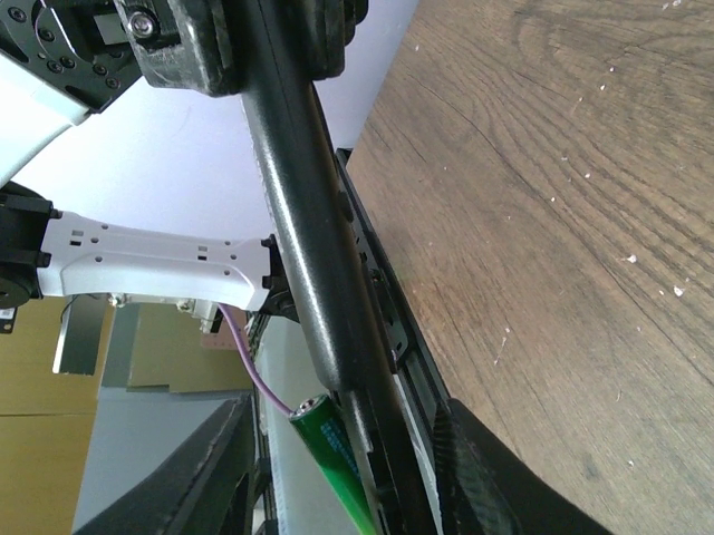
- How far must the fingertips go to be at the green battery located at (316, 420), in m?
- 0.011 m
